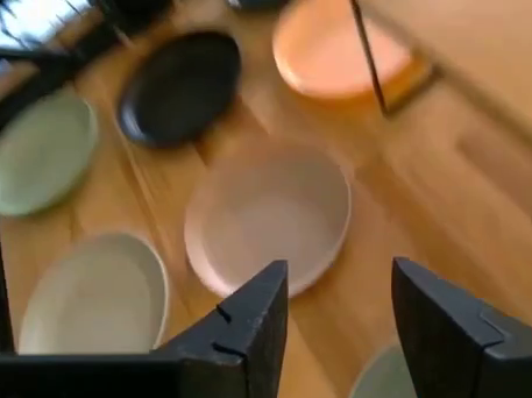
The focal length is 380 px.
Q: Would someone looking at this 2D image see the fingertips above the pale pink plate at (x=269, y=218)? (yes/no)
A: No.
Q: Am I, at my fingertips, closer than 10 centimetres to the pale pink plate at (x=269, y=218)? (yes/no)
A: No.
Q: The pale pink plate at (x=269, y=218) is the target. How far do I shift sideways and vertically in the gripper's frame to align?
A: 5.0 centimetres left, then 9.7 centimetres down.
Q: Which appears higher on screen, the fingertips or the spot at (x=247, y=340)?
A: The fingertips.
